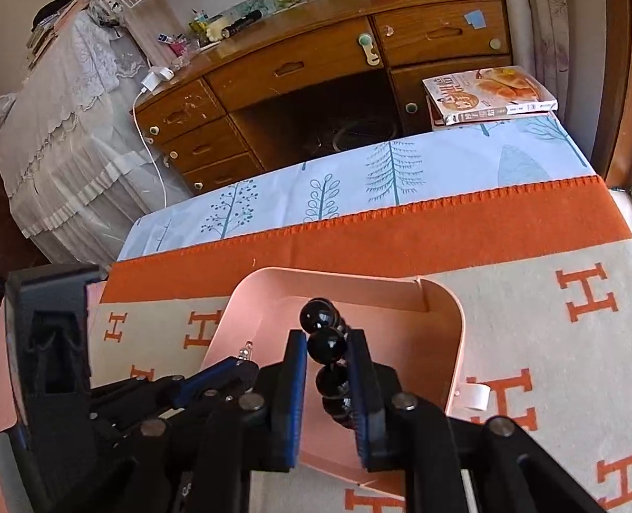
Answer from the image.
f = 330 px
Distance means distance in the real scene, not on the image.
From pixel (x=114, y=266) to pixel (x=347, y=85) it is 32.8 inches.
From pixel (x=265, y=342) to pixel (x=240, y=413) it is 7.9 inches.
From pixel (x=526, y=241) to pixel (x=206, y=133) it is 39.5 inches.
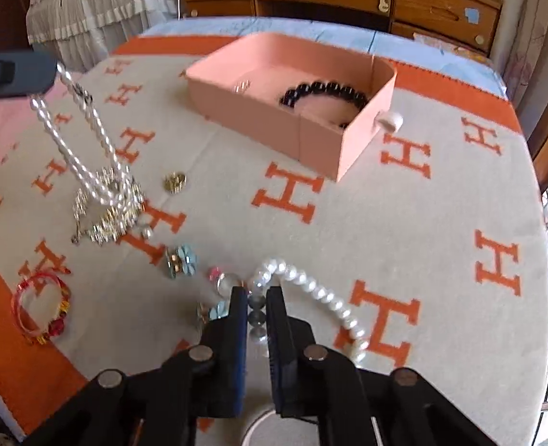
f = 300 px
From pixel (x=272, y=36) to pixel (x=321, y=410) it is 13.8 inches.
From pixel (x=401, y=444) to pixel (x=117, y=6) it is 61.5 inches.
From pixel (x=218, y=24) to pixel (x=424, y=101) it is 15.3 inches.
